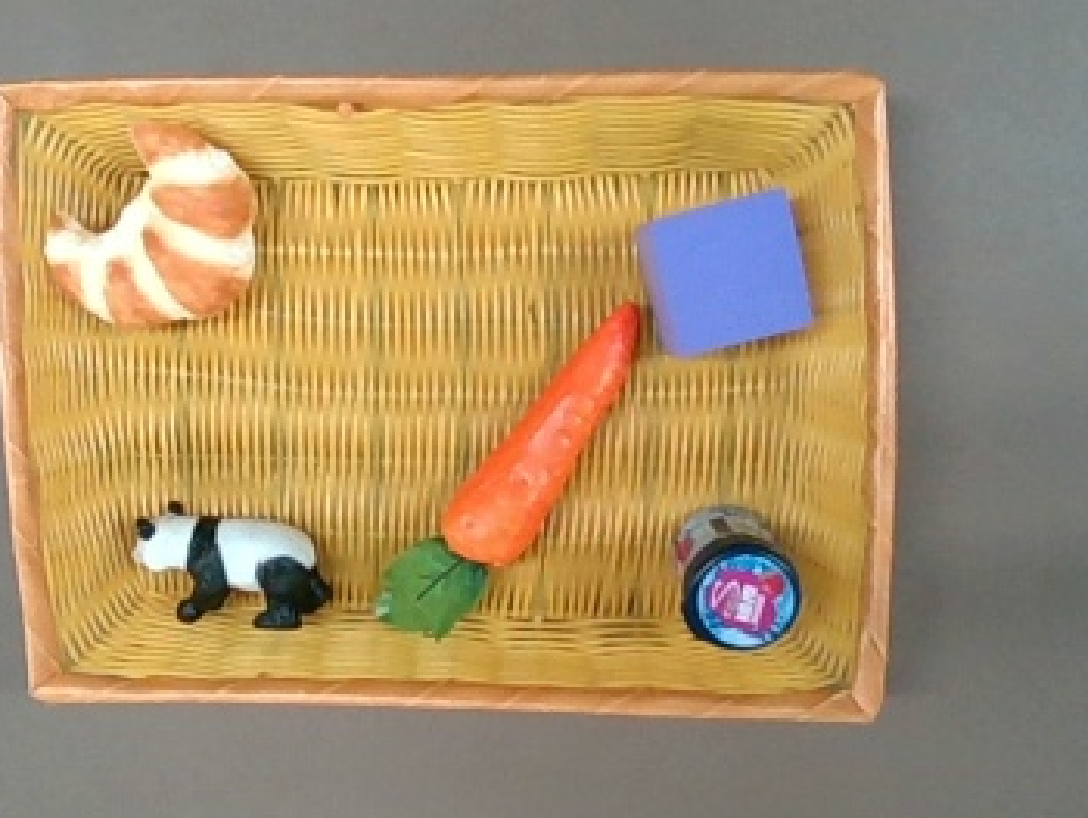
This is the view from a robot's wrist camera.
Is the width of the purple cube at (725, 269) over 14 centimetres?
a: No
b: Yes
a: No
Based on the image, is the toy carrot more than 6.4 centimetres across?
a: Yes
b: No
b: No
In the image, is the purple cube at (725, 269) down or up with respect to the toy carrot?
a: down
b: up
b: up
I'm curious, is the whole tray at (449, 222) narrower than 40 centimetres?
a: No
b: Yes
b: Yes
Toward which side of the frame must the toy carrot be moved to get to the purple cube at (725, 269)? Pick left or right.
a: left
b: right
b: right
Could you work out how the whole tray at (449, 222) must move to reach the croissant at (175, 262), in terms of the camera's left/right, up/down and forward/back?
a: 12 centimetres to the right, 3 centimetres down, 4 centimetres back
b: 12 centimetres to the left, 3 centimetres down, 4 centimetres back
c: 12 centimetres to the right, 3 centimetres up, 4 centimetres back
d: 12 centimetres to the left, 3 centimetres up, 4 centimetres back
b: 12 centimetres to the left, 3 centimetres down, 4 centimetres back
